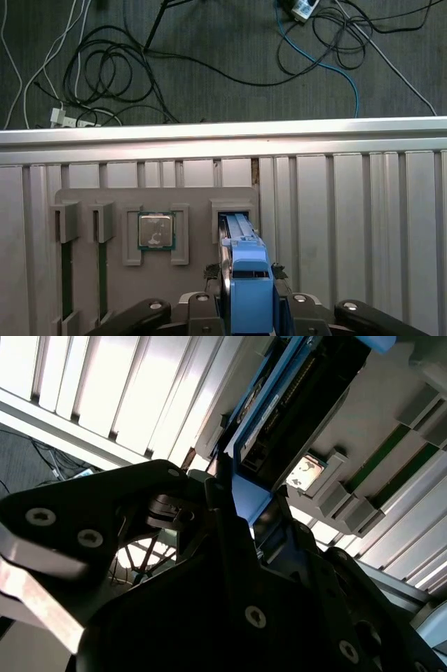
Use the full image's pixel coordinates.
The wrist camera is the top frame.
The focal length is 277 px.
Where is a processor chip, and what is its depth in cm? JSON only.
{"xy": [156, 231], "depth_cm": 27.0}
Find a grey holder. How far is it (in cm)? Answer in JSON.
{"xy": [189, 199], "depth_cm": 28.2}
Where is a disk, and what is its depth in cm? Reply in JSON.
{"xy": [249, 294], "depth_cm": 12.7}
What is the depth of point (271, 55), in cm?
113.1
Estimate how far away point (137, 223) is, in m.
0.27
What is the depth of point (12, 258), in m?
0.28
